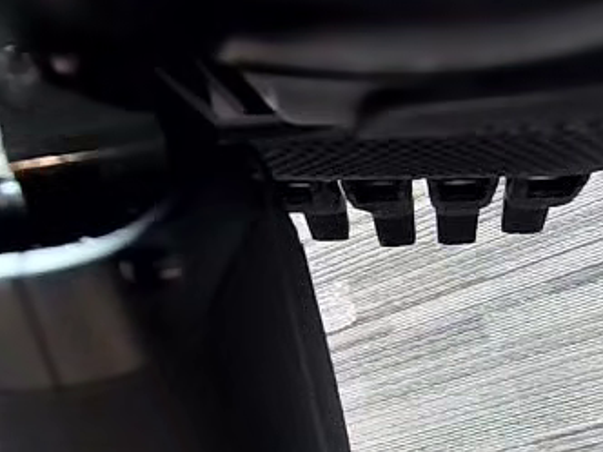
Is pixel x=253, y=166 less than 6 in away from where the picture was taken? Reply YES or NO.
YES

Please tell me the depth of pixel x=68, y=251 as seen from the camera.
roughly 1.9 in

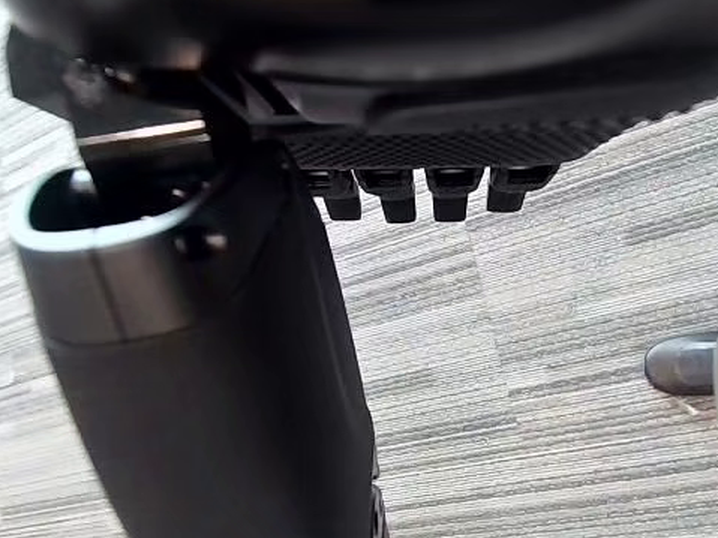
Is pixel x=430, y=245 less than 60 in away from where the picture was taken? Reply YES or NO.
YES

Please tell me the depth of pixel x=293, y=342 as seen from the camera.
roughly 2.2 in

